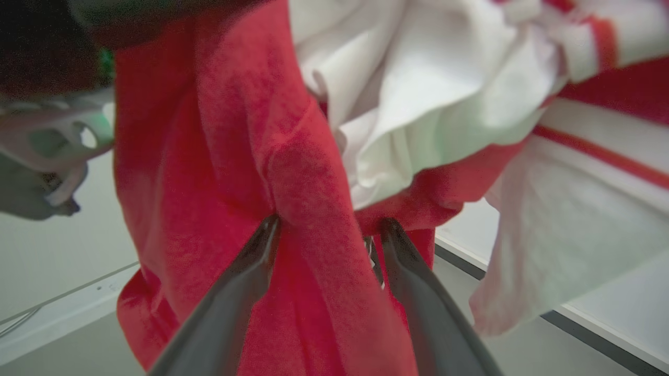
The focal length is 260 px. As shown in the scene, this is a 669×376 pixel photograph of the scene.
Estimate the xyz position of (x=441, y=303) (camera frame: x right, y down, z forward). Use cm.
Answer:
(3.0, 2.6, 6.8)

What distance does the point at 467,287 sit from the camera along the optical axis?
63.9 cm

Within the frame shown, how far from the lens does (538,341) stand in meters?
0.53

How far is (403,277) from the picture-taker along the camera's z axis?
8.1 cm

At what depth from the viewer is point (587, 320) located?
527 millimetres

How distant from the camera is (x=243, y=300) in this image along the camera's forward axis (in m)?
0.07

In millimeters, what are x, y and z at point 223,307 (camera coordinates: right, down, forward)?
(-29, 26, 67)

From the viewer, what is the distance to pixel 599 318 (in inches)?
20.00

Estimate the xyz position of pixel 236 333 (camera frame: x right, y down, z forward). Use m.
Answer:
(-0.026, 0.034, 0.068)

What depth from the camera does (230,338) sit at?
0.06 metres

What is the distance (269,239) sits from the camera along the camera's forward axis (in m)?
0.09

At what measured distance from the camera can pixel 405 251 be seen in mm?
87
